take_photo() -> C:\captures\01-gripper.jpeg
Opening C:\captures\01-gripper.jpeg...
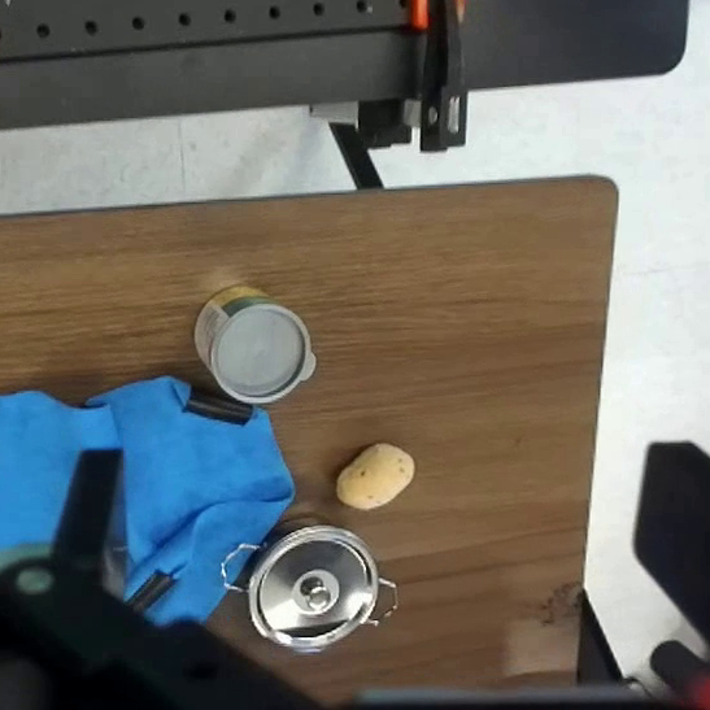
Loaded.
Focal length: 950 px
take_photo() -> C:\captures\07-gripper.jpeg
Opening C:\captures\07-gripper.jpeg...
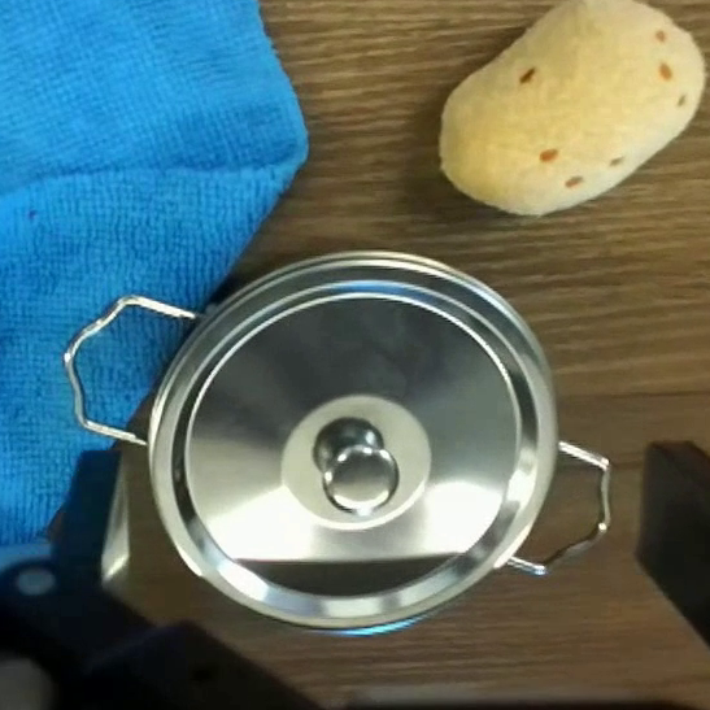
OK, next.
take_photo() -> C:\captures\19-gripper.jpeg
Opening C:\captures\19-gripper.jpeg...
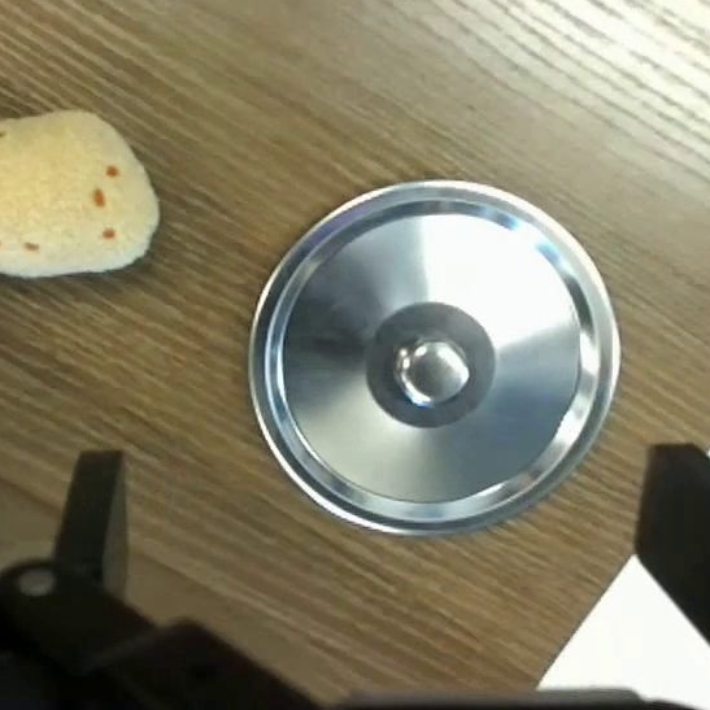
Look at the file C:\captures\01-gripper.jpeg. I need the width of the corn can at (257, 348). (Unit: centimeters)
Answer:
Best guess: 7 cm.
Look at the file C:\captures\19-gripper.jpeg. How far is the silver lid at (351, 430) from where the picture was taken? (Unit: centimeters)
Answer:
Its depth is about 27 cm.
